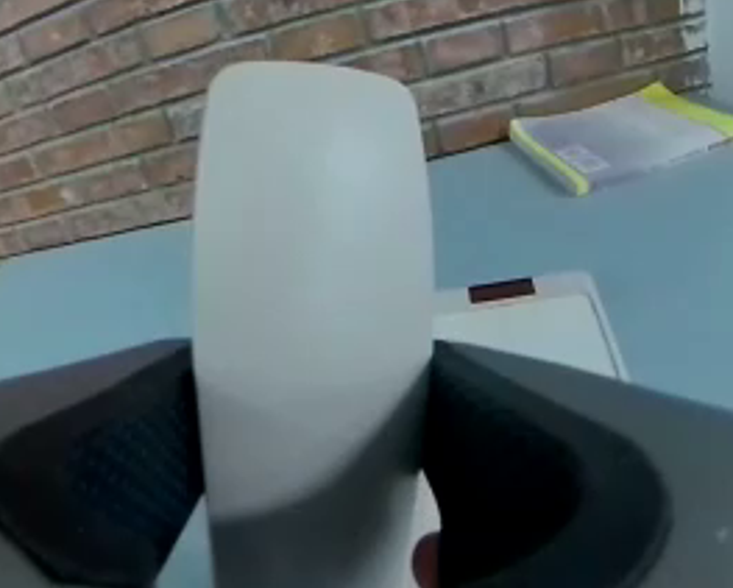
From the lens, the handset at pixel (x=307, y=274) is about 65 millimetres away.
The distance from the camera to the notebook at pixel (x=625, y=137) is 459 millimetres.
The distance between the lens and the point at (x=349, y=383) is 69 millimetres.
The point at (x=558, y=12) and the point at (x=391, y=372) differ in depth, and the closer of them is the point at (x=391, y=372).
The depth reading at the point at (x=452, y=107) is 535 millimetres.
